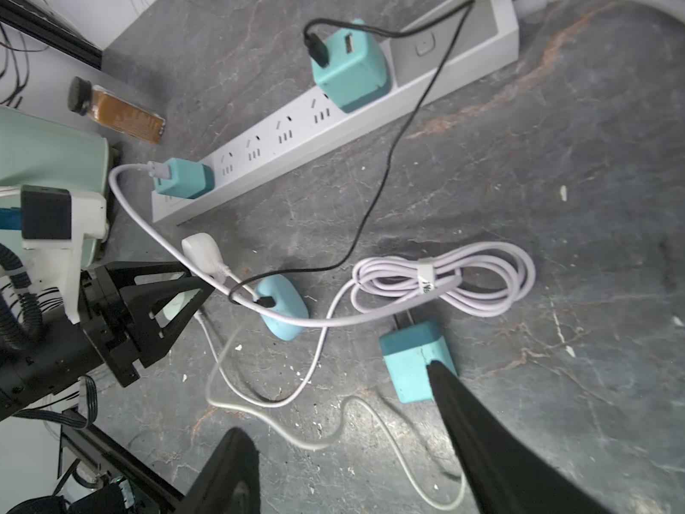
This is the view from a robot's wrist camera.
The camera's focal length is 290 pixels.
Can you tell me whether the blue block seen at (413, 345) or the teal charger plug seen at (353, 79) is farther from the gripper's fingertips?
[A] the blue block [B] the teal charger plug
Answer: [B] the teal charger plug
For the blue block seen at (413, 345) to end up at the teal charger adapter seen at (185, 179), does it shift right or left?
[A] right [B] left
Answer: [B] left
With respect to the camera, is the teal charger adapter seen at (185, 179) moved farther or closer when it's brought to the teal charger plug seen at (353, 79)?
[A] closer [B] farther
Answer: [A] closer
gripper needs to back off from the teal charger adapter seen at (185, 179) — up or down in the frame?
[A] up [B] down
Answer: [B] down
